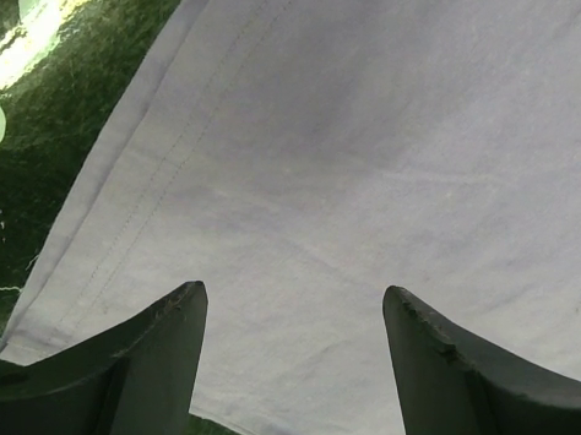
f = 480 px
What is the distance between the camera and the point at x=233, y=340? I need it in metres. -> roughly 0.22 metres
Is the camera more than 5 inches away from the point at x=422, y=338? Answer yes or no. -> no
